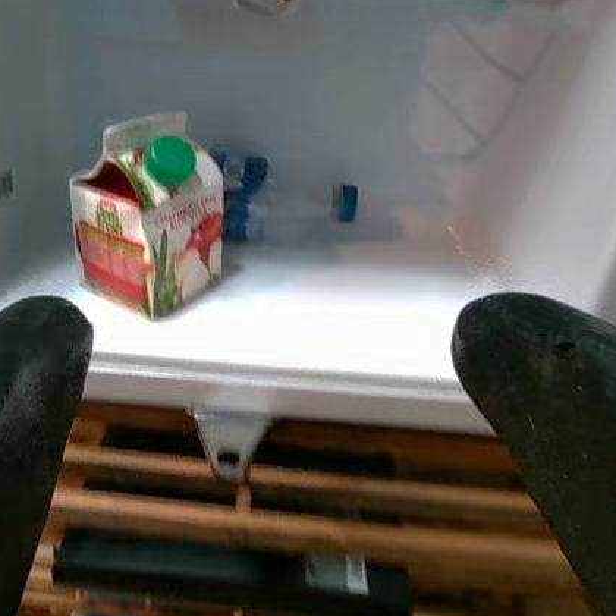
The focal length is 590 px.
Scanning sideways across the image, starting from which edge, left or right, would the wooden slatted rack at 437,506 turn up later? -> Left
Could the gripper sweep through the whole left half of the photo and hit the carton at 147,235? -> Yes
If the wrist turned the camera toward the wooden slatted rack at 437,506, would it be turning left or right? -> Right
